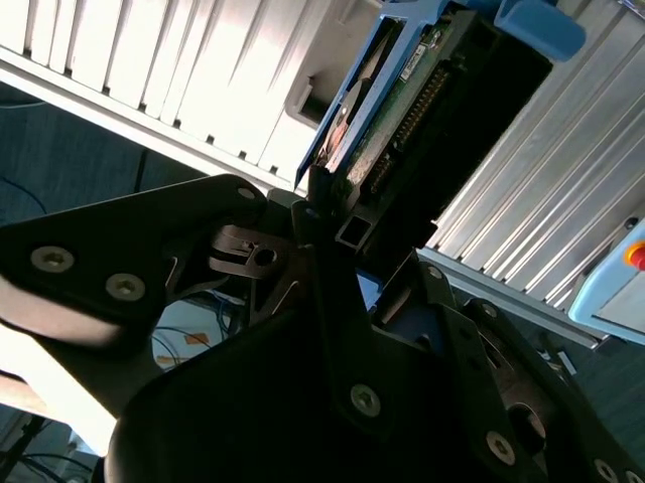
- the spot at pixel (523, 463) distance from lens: 71 mm
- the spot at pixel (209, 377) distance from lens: 65 mm
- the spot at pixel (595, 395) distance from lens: 2001 mm
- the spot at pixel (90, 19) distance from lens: 394 mm
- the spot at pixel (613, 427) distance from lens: 2138 mm
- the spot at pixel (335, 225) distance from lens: 123 mm
